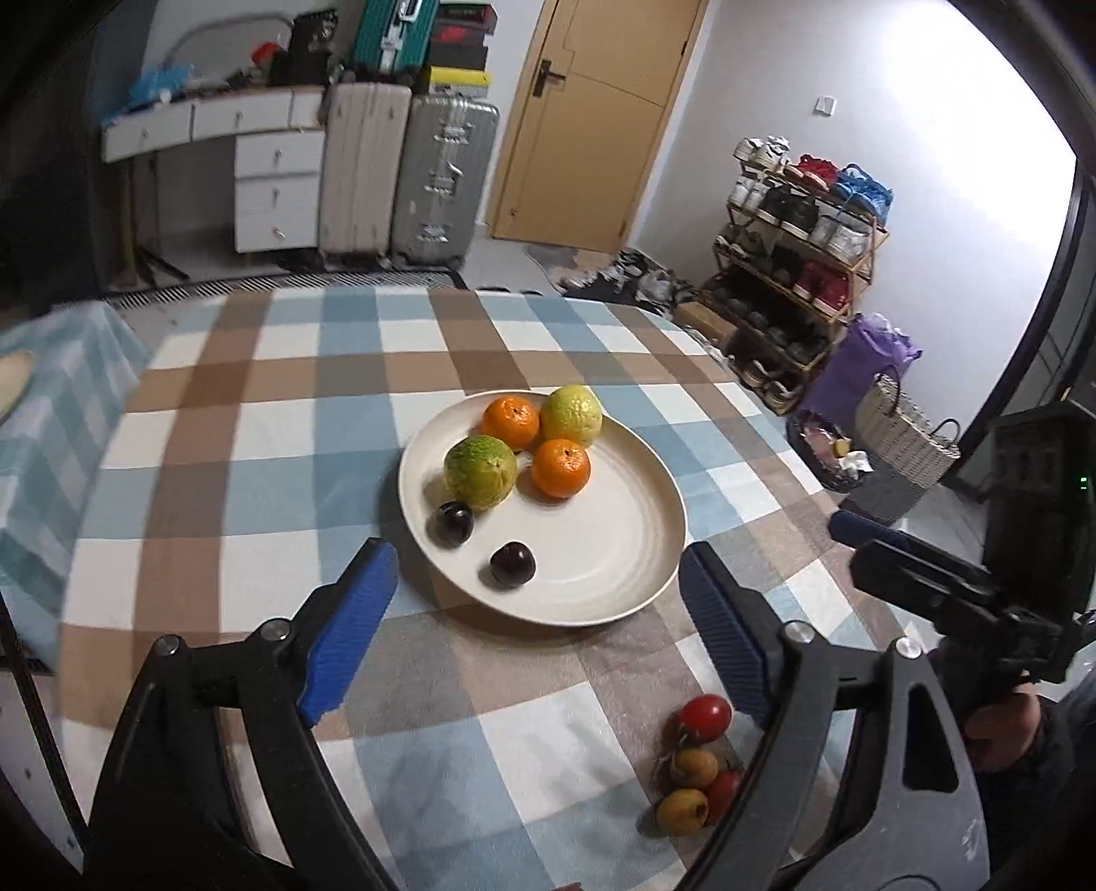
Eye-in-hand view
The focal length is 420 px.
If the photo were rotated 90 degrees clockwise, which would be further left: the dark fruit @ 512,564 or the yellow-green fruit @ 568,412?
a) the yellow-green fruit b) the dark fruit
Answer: b) the dark fruit
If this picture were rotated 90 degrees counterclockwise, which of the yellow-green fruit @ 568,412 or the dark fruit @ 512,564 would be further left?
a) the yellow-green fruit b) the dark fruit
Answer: a) the yellow-green fruit
